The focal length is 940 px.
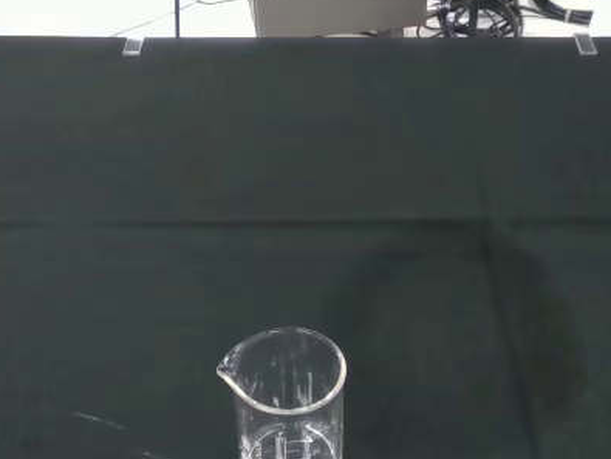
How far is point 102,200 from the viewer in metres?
0.83

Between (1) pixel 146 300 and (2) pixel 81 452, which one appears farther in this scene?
(1) pixel 146 300

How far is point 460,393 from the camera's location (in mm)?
651

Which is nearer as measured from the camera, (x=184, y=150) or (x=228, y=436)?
(x=228, y=436)

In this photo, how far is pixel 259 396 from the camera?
0.58m

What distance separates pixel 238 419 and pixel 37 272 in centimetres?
27.5

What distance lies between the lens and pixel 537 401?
2.114 ft

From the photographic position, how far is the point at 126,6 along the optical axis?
9.531 feet

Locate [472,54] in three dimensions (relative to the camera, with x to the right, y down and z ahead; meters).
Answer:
(0.183, -0.192, 1.035)

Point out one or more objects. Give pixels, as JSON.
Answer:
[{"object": "single beaker", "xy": [286, 419]}]

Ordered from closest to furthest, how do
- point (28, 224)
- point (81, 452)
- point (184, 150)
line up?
1. point (81, 452)
2. point (28, 224)
3. point (184, 150)

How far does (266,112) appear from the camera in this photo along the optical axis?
94.3 cm

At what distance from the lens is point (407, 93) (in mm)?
971

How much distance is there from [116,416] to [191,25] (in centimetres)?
229.6

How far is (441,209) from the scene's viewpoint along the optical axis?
2.681 feet

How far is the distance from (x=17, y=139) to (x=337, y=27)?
1.66 metres

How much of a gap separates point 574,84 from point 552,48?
77 millimetres

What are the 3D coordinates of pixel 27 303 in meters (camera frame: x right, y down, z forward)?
(-0.209, 0.057, 0.728)
